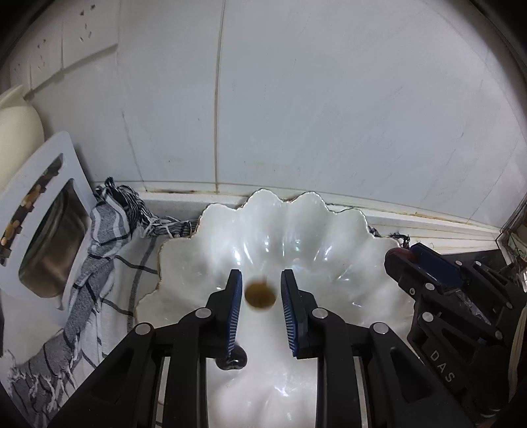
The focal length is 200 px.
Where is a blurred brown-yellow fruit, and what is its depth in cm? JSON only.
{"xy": [260, 295], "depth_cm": 21.4}
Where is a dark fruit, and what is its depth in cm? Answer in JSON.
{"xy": [232, 361], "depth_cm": 14.8}
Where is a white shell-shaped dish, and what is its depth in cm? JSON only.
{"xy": [329, 263], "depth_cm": 24.5}
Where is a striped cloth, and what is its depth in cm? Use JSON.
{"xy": [105, 237], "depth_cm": 19.9}
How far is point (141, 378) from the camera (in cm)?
3.8
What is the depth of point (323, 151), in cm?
21.5
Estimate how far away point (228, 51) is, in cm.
12.9
